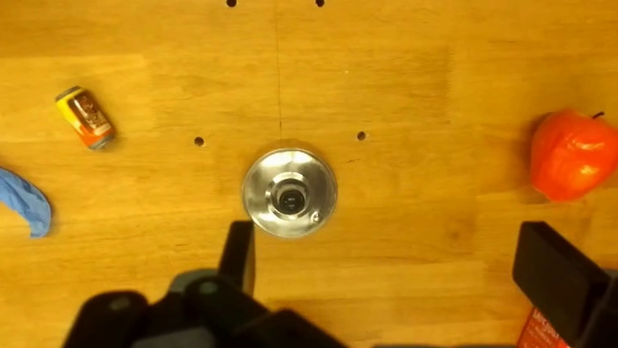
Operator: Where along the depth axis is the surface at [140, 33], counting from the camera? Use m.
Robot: about 0.447 metres
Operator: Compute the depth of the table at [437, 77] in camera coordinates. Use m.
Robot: about 0.477 metres
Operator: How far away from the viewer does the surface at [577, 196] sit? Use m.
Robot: about 0.463 metres
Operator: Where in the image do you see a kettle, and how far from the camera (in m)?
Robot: No kettle in view, so I can't say.
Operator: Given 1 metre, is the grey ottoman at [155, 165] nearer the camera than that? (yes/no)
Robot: I don't see any grey ottoman in this image.
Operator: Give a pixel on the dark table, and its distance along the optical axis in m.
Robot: I can't spot any dark table.
